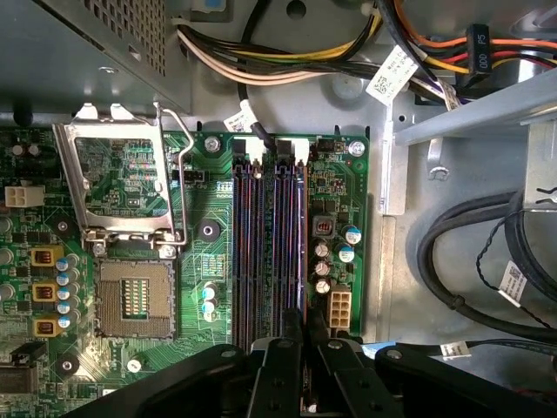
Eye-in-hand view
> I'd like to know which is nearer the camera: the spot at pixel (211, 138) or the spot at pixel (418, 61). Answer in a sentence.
The spot at pixel (418, 61) sits closer.
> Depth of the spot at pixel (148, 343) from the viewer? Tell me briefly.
Approximately 18.2 cm.
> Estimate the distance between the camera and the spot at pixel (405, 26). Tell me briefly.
13.3 cm, roughly.
